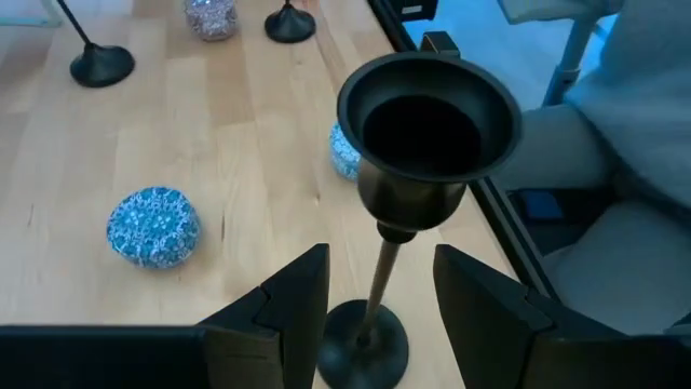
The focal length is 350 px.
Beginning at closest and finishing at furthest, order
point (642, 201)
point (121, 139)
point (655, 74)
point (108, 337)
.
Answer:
point (108, 337) < point (121, 139) < point (655, 74) < point (642, 201)

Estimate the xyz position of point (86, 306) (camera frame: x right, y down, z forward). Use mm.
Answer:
(-206, 85, 272)

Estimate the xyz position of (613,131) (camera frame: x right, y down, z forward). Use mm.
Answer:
(458, -115, 597)

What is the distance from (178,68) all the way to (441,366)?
432mm

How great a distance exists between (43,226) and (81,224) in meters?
0.032

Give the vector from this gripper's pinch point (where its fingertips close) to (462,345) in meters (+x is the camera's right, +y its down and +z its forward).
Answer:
(0.018, 0.017, -0.024)

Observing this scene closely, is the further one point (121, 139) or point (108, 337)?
point (121, 139)

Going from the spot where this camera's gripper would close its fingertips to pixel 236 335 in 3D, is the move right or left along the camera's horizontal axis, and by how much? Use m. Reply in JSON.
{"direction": "left", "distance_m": 0.023}

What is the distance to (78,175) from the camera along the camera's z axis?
1.109ft

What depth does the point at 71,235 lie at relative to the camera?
304mm

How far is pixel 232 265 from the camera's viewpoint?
0.968ft

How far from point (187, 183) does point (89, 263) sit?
104 millimetres

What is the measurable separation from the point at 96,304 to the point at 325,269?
10.70 inches

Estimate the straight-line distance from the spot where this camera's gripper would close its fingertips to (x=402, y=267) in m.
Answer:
0.198

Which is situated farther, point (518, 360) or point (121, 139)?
point (121, 139)

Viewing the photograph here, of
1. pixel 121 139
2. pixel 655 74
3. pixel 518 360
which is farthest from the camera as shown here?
pixel 655 74

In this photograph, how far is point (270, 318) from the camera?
0.062 metres

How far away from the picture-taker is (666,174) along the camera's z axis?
1.709 feet

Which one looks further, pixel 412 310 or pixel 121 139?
pixel 121 139

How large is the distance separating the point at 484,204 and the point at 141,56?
44.5 centimetres

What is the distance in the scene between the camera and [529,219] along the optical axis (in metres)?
0.680

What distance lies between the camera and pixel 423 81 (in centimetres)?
7.3

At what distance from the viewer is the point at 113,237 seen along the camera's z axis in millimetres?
262

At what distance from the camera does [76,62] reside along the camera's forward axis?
0.411 m

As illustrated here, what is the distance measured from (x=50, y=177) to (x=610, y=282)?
2.522 ft

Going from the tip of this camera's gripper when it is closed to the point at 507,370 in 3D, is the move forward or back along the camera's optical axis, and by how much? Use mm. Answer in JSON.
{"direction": "back", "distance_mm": 44}

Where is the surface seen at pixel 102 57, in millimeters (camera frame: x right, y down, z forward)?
(-292, -166, 409)
